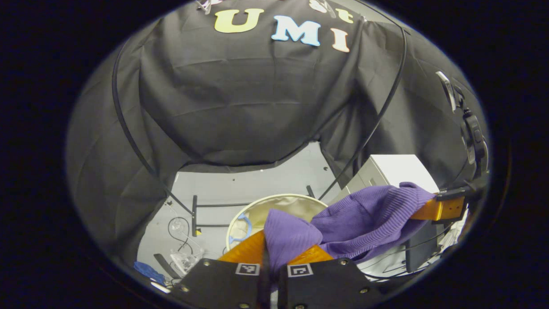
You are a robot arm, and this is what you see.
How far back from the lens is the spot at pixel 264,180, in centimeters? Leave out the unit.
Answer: 117.1
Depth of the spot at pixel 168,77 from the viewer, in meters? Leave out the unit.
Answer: 0.551
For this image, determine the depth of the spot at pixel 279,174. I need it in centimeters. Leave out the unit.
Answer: 123.1
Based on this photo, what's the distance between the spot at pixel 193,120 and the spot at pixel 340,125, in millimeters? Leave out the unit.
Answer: 1204
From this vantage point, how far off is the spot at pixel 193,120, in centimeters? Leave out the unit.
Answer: 81.5
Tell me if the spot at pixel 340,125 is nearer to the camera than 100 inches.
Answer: Yes
